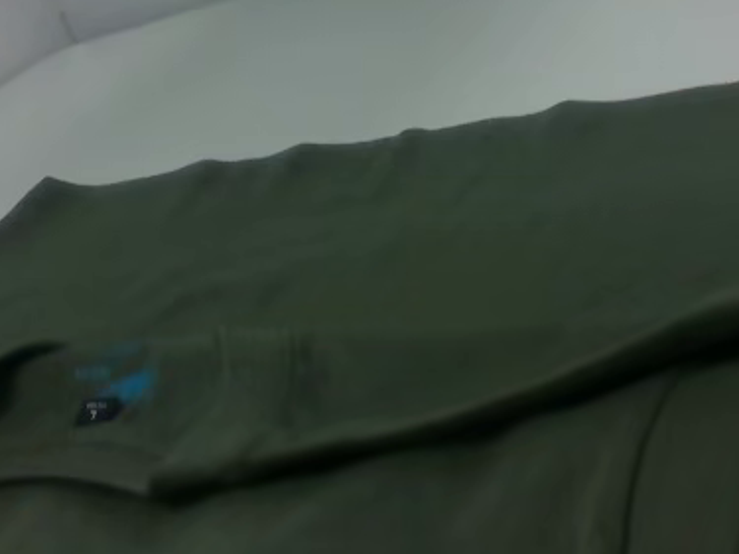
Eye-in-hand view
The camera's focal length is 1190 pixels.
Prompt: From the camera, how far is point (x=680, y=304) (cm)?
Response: approximately 37.7 cm

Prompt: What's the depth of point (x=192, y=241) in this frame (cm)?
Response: approximately 59.7 cm

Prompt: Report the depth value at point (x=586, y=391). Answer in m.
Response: approximately 0.345 m

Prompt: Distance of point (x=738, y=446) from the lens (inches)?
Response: approximately 11.9 in

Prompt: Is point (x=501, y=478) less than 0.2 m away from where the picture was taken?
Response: no

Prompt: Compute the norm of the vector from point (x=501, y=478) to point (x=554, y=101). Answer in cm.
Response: approximately 30.9 cm

